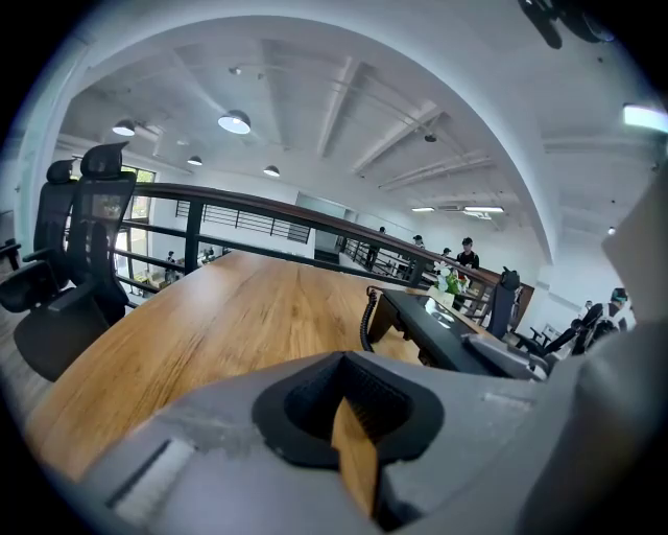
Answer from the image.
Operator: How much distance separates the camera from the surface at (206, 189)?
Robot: 53.4 cm
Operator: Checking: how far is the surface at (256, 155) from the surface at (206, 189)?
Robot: 598.6 cm
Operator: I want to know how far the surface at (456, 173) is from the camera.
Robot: 307.4 cm
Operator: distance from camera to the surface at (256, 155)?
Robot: 452.5 cm
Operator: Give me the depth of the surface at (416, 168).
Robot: 387.2 cm
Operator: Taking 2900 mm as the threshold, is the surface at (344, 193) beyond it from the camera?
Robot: Yes
